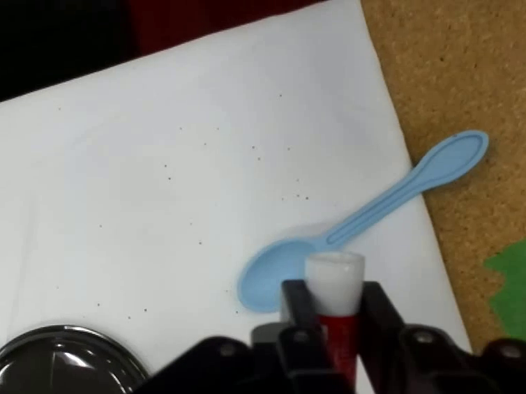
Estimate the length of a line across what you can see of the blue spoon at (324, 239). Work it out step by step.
Actual size ≈ 14.7 cm
Endpoints: (240, 301), (474, 130)
Apparent size = √((474 - 240)² + (301 - 130)²) = 290 px
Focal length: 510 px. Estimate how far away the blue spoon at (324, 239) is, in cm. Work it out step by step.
Depth = focal length · actual size / apparent size = 510 · 14.7 / 290 = 25.9 cm
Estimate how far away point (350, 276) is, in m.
0.156
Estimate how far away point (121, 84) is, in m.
0.297
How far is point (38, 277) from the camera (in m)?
0.305
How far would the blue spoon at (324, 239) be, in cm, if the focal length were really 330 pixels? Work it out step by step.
Depth = focal length · actual size / apparent size = 330 · 14.7 / 290 = 16.7 cm
